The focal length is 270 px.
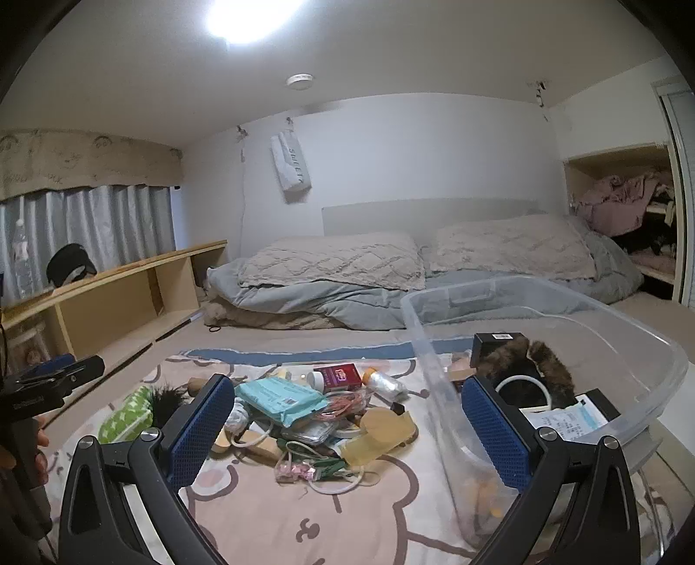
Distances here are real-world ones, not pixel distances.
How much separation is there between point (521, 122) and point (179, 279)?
1.941 m

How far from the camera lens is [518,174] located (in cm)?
110.2

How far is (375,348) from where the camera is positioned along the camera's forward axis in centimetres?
67.1

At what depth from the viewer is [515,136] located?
3.407 feet

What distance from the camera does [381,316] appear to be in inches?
32.82

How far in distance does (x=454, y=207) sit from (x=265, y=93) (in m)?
1.046

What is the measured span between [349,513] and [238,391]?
0.267 m

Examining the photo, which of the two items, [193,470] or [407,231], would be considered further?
[407,231]

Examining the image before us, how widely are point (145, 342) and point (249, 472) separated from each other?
73.5cm

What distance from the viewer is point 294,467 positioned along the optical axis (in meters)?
0.321

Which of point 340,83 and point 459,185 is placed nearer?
point 340,83

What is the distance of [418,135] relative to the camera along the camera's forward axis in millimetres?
1114

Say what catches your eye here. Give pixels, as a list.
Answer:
- clear plastic bin (652, 347)

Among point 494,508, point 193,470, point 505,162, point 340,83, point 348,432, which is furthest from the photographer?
point 505,162

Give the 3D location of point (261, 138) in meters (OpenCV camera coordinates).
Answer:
(-0.468, -0.847, 1.174)

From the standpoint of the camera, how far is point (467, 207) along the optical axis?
1.181 metres

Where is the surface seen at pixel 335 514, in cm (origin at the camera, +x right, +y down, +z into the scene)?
(-1.8, 26.2, 24.9)

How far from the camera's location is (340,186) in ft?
4.024
